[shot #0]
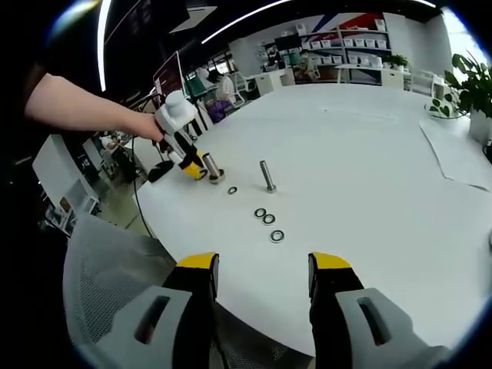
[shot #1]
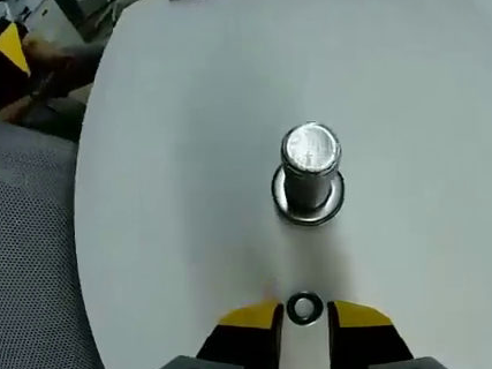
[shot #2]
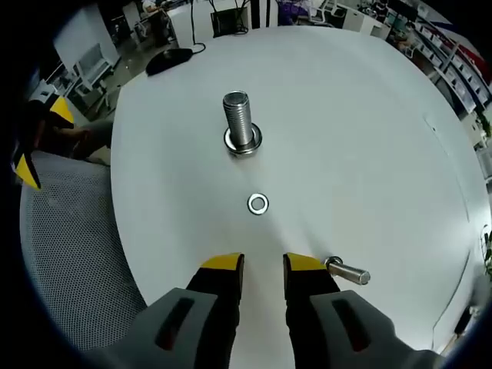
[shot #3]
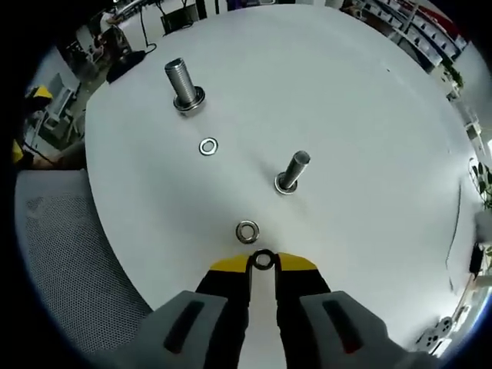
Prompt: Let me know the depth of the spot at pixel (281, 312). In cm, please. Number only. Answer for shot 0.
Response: 13.3

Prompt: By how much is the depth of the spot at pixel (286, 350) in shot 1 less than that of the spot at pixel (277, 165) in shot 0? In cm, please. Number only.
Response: 21.9

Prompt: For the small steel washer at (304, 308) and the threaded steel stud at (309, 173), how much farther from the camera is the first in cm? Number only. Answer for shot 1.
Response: 4.7

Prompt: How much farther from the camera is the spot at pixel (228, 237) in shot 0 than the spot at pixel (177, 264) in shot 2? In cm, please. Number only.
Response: 10.4

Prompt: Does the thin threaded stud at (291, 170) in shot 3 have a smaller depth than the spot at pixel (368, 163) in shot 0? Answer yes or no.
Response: Yes

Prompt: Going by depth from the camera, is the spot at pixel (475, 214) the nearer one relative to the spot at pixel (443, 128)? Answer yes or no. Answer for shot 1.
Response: Yes

